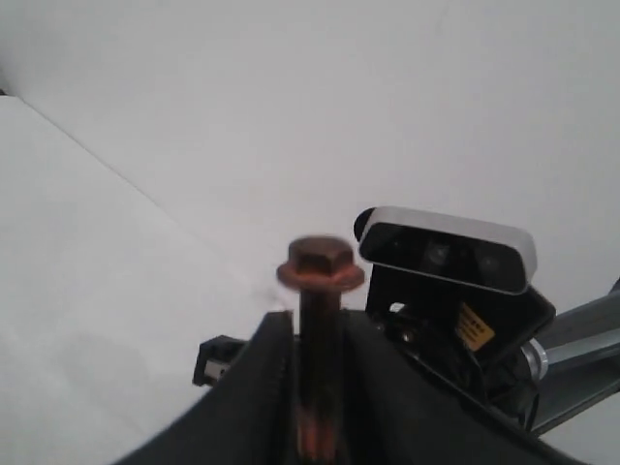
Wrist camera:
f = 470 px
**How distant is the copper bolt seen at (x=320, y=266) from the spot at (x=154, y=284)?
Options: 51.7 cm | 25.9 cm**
51.7 cm

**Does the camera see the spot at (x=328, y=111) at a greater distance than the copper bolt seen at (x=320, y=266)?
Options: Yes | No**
Yes

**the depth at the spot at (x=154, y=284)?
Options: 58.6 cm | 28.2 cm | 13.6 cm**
58.6 cm

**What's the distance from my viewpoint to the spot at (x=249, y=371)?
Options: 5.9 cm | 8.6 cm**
8.6 cm

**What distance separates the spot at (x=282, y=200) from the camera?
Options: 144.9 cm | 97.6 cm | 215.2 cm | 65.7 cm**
65.7 cm

